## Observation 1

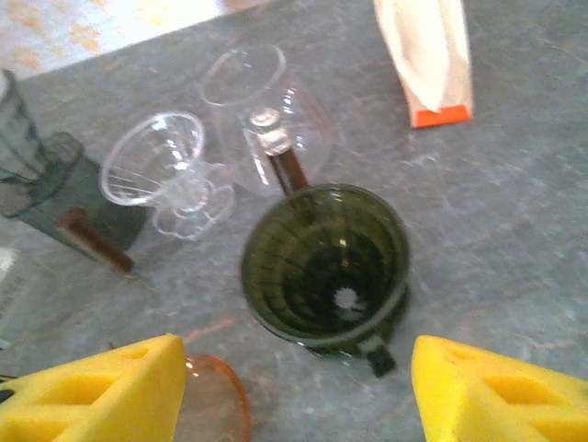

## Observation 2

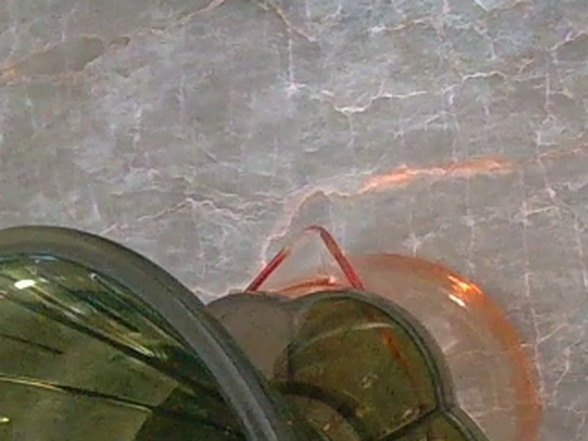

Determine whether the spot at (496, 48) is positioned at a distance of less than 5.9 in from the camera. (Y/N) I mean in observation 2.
N

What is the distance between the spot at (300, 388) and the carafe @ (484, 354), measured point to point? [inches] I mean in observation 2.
About 4.1 in

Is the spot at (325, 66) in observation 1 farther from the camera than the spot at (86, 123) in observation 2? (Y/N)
Y

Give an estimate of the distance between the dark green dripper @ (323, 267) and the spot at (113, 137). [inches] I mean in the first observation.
About 15.5 in

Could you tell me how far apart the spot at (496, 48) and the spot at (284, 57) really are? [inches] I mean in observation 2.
About 3.3 in

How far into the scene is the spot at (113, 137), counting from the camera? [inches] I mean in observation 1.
About 20.0 in

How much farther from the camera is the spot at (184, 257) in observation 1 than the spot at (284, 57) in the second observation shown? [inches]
2.7 in

